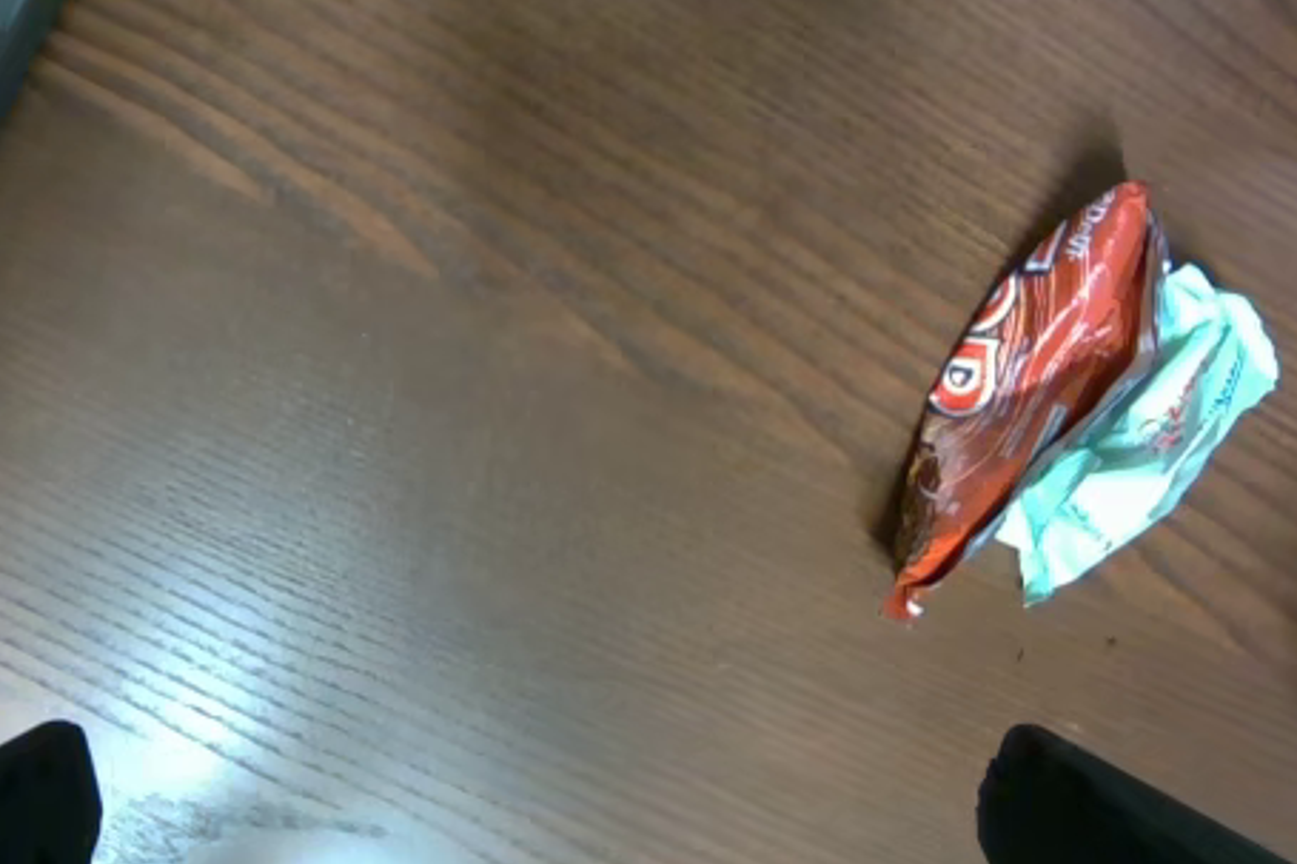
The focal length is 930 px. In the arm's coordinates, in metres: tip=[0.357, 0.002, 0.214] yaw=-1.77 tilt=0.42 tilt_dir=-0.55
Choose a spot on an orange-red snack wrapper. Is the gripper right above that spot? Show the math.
Orange-red snack wrapper: pixel (1058, 343)
Spot straight below the gripper: (434, 506)
Error right in the picture ~ 0.208 m
Error up in the picture ~ 0.057 m
Picture right, in the arm's axes = (cos(yaw), sin(yaw)) = (cos(-1.77), sin(-1.77)) = (-0.198, -0.980)
Picture up, in the arm's axes = (-sin(yaw), cos(yaw)) = (0.980, -0.198)
Move = error right * picture right + error up * picture up = 0.208 * (-0.198, -0.980) + 0.057 * (0.980, -0.198) = (0.015, -0.215) m
Goal = tip + move = (0.357, 0.002) + (0.015, -0.215) = (0.372, -0.213) m
Distance to move = sqrt(0.015**2 + (-0.215)**2) = 0.216 m
Lined up (within 0.02 m)? 0.216 >= 0.02, so no
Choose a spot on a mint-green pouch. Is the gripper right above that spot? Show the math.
Mint-green pouch: pixel (1104, 486)
Spot straight below the gripper: (434, 506)
Error right in the picture ~ 0.216 m
Error up in the picture ~ 0.011 m
Picture right, in the arm's axes = (cos(yaw), sin(yaw)) = (cos(-1.77), sin(-1.77)) = (-0.198, -0.980)
Picture up, in the arm's axes = (-sin(yaw), cos(yaw)) = (0.980, -0.198)
Move = error right * picture right + error up * picture up = 0.216 * (-0.198, -0.980) + 0.011 * (0.980, -0.198) = (-0.032, -0.214) m
Goal = tip + move = (0.357, 0.002) + (-0.032, -0.214) = (0.325, -0.212) m
Distance to move = sqrt((-0.032)**2 + (-0.214)**2) = 0.216 m
Lined up (within 0.02 m)? 0.216 >= 0.02, so no
